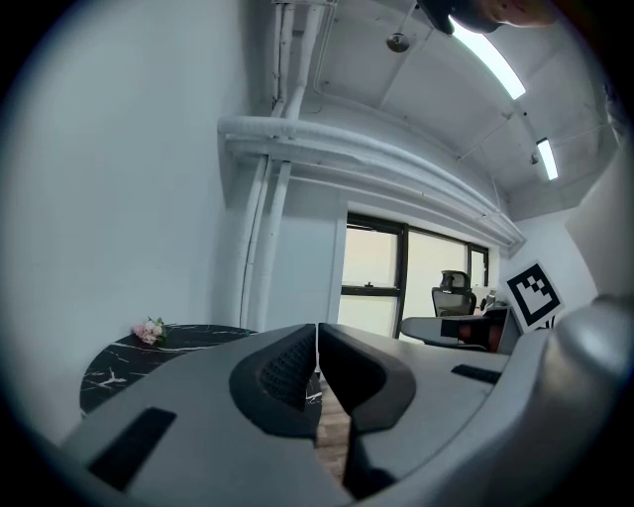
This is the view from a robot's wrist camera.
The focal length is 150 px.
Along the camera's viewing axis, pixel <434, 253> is 6.7 ft out.
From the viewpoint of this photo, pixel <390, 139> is 4.9 ft away.
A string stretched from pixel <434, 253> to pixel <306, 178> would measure 7.3 ft.
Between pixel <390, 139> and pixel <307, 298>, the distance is 6.9 ft.
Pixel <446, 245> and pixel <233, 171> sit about 10.7 ft from each other.
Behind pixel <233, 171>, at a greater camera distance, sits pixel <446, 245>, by 2.8 ft.
